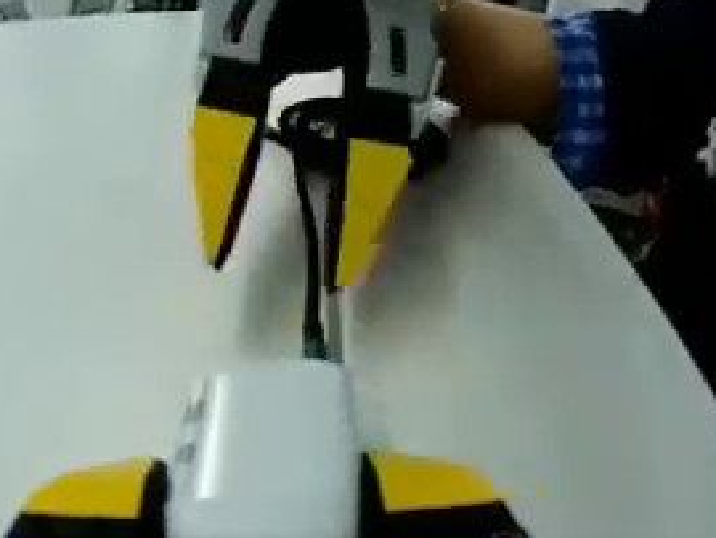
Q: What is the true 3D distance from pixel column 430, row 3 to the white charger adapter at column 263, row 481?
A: 18.2 centimetres
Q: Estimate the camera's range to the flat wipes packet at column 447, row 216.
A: No flat wipes packet in view, so I can't say.
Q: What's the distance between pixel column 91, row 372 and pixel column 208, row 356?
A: 3.7 centimetres
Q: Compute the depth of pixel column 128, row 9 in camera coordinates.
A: 206.6 centimetres
